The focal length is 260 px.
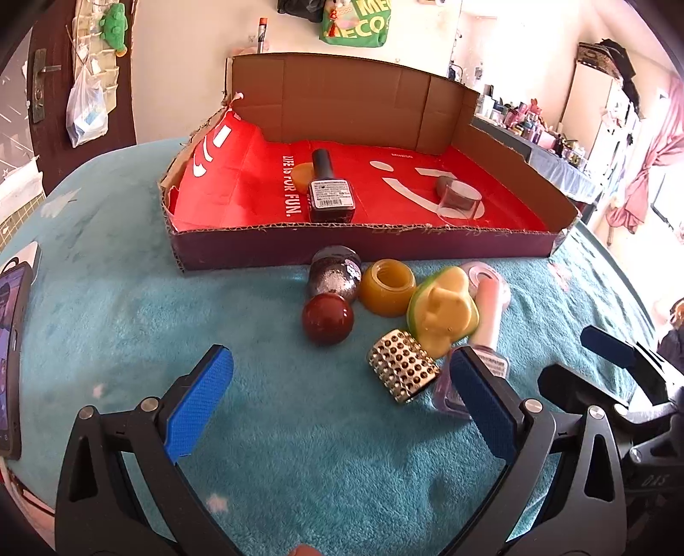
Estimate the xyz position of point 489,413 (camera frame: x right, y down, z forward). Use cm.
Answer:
(5.1, 4.8, 7.0)

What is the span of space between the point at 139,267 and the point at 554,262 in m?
0.40

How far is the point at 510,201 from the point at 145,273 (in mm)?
384

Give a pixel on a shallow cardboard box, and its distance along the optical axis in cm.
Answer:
(504, 154), 27.3 cm

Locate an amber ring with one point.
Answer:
[387,287]

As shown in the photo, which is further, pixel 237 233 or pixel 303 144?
pixel 303 144

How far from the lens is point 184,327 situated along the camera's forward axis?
4.97 inches

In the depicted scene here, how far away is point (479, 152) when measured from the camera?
321mm

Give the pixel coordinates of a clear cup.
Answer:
(461, 200)

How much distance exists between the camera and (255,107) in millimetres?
292

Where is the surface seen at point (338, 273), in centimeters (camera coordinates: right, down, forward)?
(-0.1, 0.0, 14.0)

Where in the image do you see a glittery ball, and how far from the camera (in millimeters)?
(335, 278), 139 millimeters

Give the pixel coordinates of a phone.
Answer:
(8, 350)

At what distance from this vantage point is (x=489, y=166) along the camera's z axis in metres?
0.31

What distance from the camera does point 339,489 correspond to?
0.269ft

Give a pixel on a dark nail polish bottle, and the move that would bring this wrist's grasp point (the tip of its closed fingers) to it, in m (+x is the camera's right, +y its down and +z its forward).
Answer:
[330, 188], offset (-0.007, -0.100, 0.066)

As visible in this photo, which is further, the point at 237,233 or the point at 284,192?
the point at 284,192

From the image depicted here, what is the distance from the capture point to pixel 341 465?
3.54 inches

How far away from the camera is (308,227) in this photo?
5.39 inches

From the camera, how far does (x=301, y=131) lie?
332 mm

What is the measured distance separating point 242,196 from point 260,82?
20.1 centimetres

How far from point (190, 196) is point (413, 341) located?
167mm

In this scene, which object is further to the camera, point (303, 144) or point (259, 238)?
point (303, 144)
